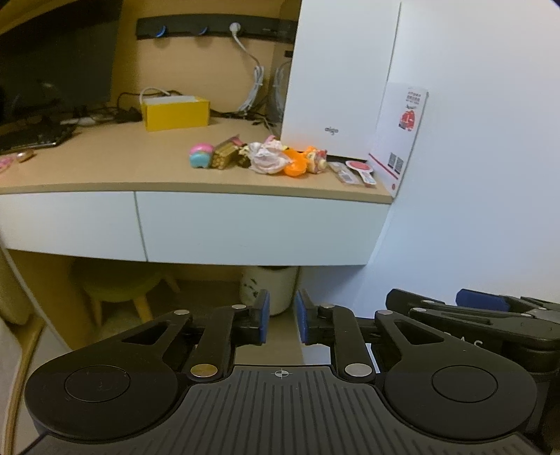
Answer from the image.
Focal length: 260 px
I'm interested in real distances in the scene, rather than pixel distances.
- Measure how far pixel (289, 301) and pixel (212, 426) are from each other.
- 107 centimeters
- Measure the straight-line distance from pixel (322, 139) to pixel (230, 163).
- 20 centimeters
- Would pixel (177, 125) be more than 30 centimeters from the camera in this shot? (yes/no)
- Yes
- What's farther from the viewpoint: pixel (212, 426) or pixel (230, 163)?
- Pixel (230, 163)
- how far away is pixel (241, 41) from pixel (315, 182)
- 61 centimeters
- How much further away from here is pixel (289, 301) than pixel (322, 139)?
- 57 centimeters
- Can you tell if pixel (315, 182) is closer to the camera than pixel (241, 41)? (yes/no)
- Yes
